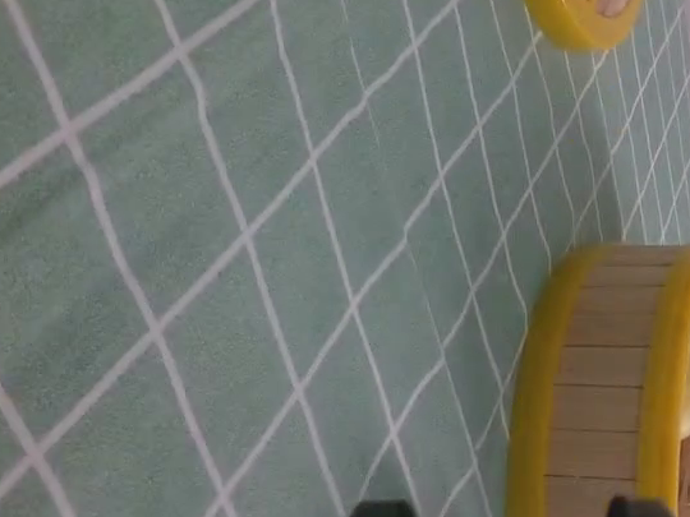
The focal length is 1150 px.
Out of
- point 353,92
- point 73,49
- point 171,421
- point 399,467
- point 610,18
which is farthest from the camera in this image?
point 610,18

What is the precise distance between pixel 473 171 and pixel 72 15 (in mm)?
212

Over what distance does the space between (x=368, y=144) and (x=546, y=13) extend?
17.2 centimetres

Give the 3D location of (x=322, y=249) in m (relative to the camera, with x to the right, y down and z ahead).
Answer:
(-0.006, -0.002, 0.313)

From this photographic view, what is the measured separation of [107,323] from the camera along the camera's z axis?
0.234 m

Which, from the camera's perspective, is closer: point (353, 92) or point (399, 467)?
point (353, 92)

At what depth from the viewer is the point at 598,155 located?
22.39 inches

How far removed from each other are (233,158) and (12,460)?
0.091 m

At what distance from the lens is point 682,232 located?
30.08 inches

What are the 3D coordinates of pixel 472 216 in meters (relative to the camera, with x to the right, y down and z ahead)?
(0.046, -0.015, 0.414)

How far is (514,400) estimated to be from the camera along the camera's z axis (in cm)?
45.2

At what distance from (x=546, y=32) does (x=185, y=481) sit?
29.9 cm

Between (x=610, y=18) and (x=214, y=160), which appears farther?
(x=610, y=18)

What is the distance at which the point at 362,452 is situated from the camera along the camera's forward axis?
33.3cm

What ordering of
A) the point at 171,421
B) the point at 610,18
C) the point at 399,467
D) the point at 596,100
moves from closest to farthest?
1. the point at 171,421
2. the point at 399,467
3. the point at 610,18
4. the point at 596,100

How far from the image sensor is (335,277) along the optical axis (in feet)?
1.046

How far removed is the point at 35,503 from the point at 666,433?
27.0 cm

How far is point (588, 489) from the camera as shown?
1.411ft

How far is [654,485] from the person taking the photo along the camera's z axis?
1.368ft

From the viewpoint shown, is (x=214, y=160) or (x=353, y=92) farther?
(x=353, y=92)

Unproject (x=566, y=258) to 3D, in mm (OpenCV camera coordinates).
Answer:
(100, 0, 512)

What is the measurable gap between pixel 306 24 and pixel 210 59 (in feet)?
0.155

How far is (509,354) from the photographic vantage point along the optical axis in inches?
17.59
